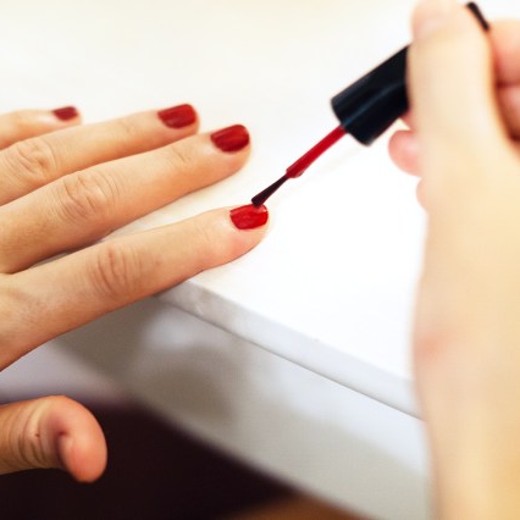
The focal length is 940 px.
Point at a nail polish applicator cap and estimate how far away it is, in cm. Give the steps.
Position in the image: (374, 100)
Endpoints: (347, 132), (407, 48)
Span in the image = √((407 - 347)² + (132 - 48)²) = 103 px
True span ≈ 2.5 cm
Depth = focal length · true span / span in the image = 940 · 2.5 / 103 = 22.8 cm
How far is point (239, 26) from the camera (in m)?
0.316
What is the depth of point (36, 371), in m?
0.334
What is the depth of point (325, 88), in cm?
29.1
